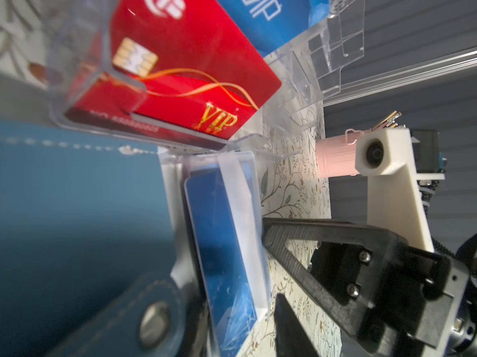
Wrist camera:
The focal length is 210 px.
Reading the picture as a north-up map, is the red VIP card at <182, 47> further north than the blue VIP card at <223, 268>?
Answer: Yes.
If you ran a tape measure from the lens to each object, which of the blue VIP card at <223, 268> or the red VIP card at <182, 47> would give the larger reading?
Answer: The blue VIP card.
